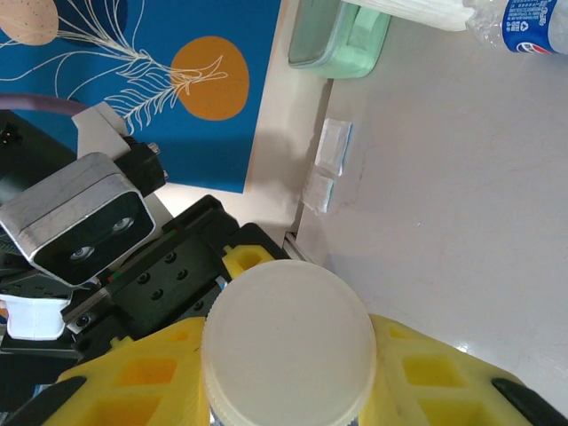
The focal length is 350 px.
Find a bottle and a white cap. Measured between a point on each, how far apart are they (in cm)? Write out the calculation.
Bottle: at (516, 26), depth ≈ 27.9 cm
White cap: at (288, 348), depth ≈ 7.4 cm
Gap in the image plane ≈ 25.9 cm
Depth gap = 27.9 − 7.4 = 20.5 cm
Straight-line distance = √(gap in the image plane² + depth gap²) = √(25.9² + 20.5²) = 33.0 cm
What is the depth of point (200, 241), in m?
0.182
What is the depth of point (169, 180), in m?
0.740
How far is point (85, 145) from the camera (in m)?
0.134
